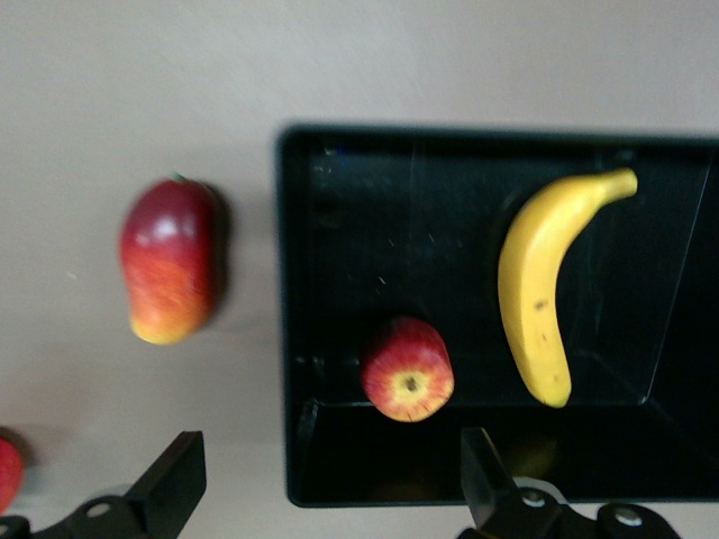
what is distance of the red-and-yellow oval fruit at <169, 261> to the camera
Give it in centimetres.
27.3

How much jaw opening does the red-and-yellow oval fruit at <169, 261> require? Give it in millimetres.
74

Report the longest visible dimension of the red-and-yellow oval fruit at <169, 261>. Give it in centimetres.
10.7

